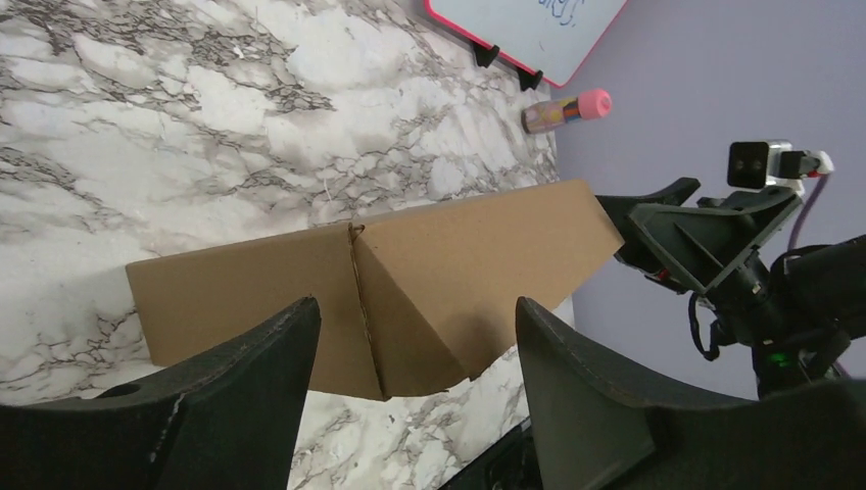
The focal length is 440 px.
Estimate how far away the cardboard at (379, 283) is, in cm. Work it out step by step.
Physical size ~ 6.2 cm
Edge pixels: (366, 218), (401, 395)
Size in pixels = sqrt((401 - 366)**2 + (395 - 218)**2) = 180 px
Depth = focal length * physical size / size in pixels = 440 * 6.2 / 180 = 15.2 cm
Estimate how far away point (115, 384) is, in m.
0.238
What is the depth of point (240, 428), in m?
0.086
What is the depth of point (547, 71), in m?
0.727
